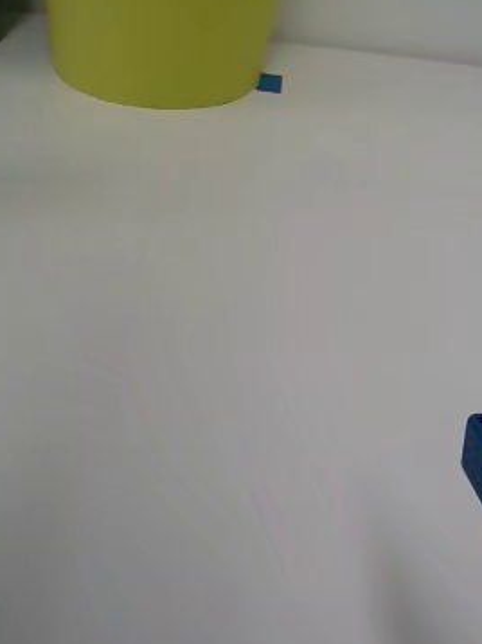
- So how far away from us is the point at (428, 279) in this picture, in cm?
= 34.7
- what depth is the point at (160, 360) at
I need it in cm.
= 28.0
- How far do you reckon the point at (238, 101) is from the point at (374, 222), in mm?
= 169
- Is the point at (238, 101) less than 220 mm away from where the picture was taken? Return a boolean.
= false
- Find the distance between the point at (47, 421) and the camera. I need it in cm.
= 24.8
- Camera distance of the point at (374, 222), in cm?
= 38.3
